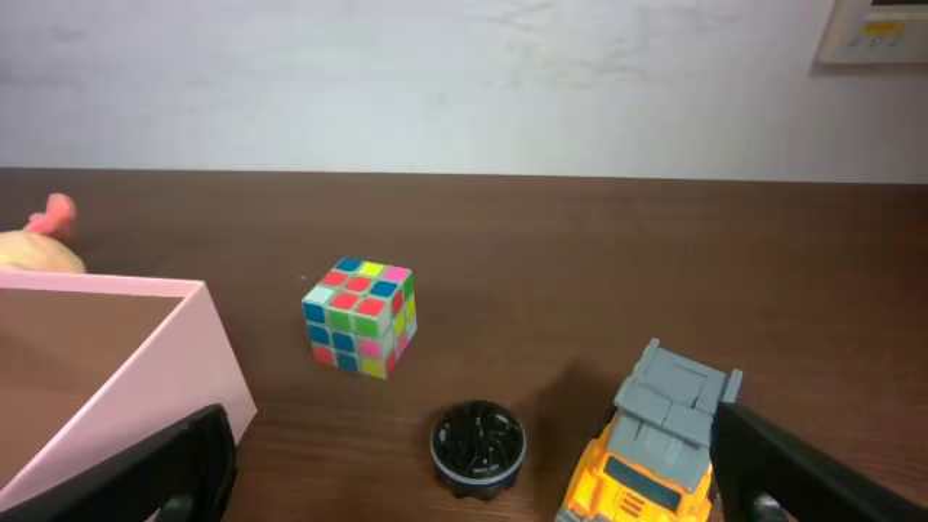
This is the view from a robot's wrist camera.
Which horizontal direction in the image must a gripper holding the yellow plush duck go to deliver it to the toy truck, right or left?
Right

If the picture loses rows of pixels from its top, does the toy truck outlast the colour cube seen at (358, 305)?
Yes

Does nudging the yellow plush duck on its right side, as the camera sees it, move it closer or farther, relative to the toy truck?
Farther

